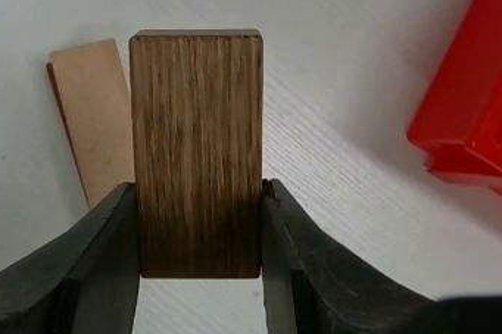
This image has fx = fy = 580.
From end to end, how long is the small dark brown block @ (195, 78)? About 0.058 meters
What's the actual width across the small dark brown block @ (195, 78)? About 0.029 meters
